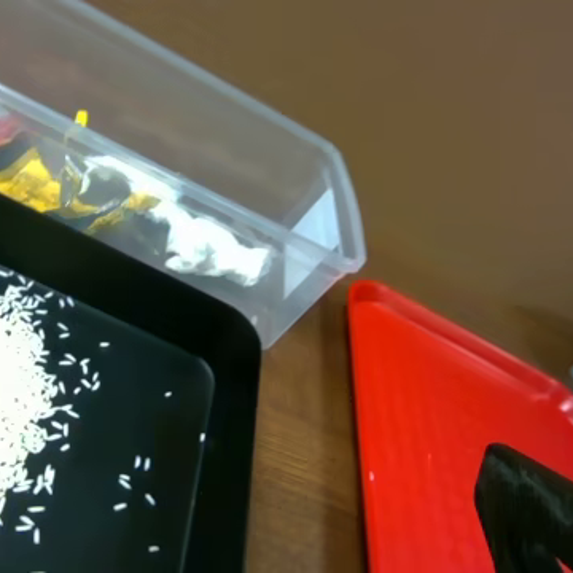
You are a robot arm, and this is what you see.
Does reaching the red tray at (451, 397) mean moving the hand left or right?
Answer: right
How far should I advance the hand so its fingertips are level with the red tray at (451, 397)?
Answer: 284 mm
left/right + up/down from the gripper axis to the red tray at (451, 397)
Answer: right 187 mm, then down 205 mm
